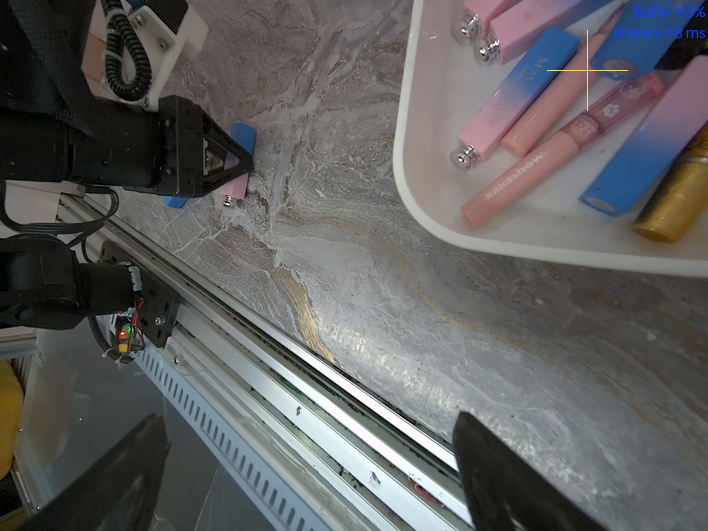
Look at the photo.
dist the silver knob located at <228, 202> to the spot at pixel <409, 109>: 9 in
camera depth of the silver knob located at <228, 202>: 12 in
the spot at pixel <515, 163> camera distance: 8 in
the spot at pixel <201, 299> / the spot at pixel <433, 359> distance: 10 in
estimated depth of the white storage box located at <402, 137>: 7 in
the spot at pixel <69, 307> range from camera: 11 in
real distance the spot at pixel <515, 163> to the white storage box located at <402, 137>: 3 in
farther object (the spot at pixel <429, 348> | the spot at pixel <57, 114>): The spot at pixel <429, 348>
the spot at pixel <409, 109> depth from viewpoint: 7 in
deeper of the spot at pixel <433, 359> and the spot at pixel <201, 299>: The spot at pixel <201, 299>
